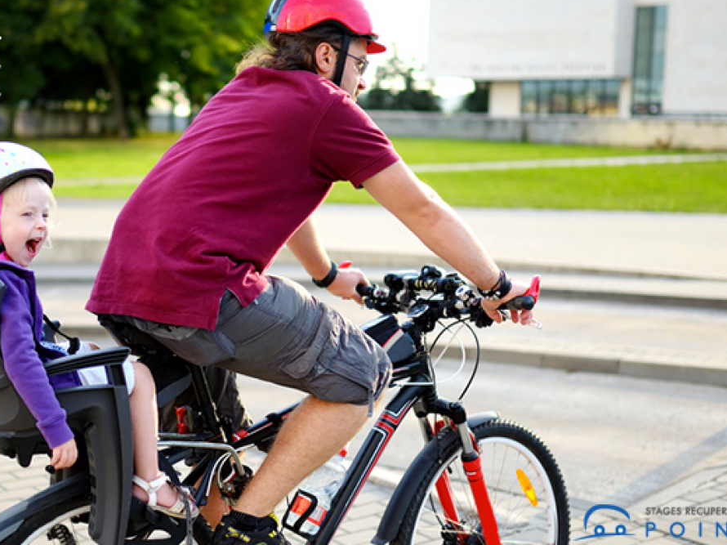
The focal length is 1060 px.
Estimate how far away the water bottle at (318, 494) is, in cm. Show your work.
Edges: (345, 448), (301, 537)
Physical size: about 28.7 cm
Size in pixels = sqrt((345 - 301)^2 + (537 - 448)^2) = 99 px
Depth = focal length * physical size / size in pixels = 1060 * 28.7 / 99 = 307.3 cm
